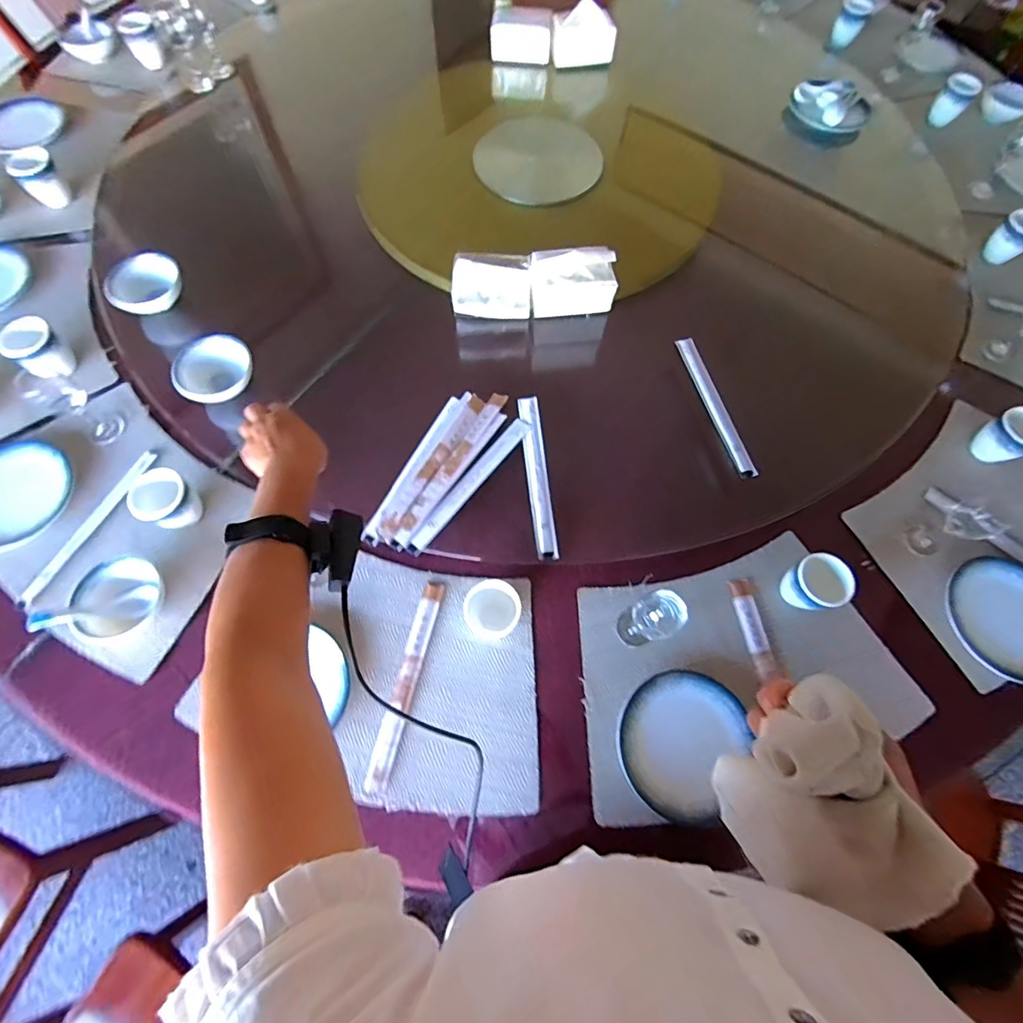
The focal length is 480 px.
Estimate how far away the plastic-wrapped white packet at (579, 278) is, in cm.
81.2
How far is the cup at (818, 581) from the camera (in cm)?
66.8
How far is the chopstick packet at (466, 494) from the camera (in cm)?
72.2
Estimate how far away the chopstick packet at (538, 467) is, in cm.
73.1
